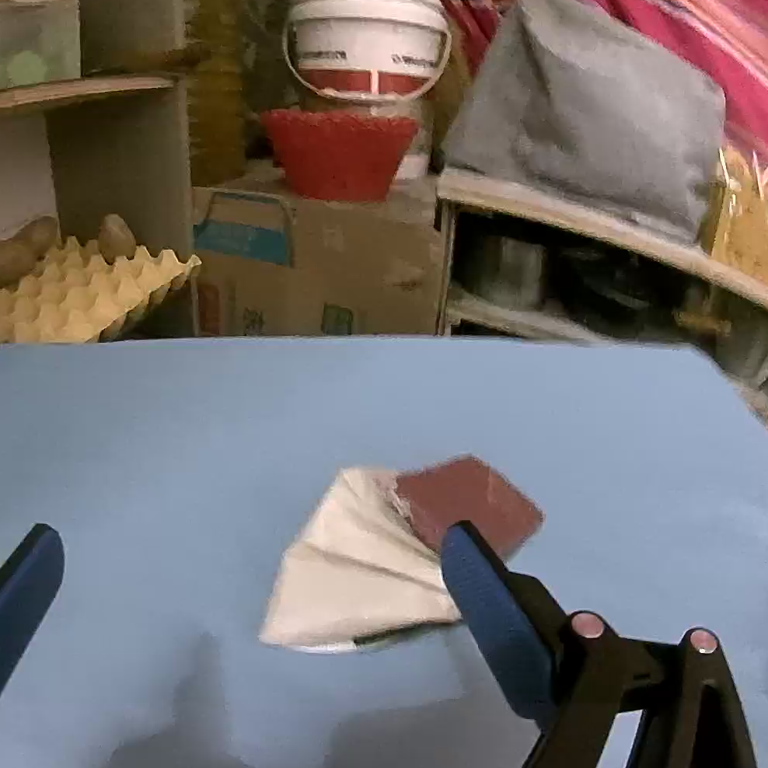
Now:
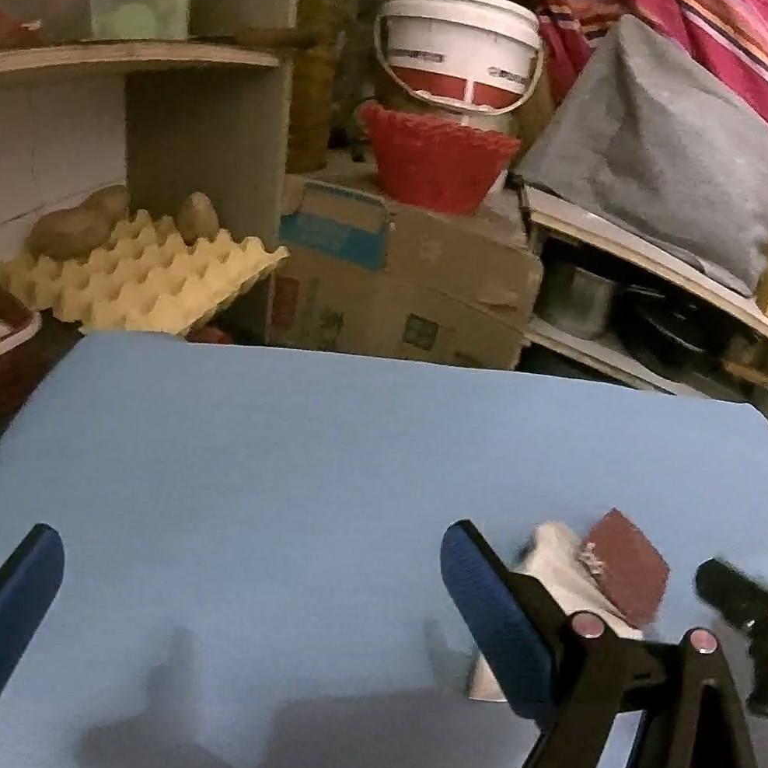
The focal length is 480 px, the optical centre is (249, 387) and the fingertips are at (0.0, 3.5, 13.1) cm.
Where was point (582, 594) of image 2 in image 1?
[390, 539]
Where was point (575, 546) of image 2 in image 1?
[385, 489]
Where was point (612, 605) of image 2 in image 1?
[426, 547]
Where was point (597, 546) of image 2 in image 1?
[402, 487]
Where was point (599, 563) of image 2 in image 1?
[405, 504]
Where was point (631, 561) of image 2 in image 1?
[474, 505]
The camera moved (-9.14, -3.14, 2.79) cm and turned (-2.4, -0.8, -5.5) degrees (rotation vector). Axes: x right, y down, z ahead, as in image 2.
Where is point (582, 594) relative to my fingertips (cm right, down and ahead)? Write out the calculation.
In image 1: (390, 539)
Lens distortion: too large to triangulate
Estimated depth ≈ 15.7 cm
Right of the camera ≈ 14.5 cm
Down from the camera ≈ 9.1 cm
Offset = (right, down, depth) - fingertips = (14.5, 9.1, 15.7) - (0.0, 3.5, 13.1) = (14.5, 5.6, 2.6) cm
Would closing now pinch that exact spot? no
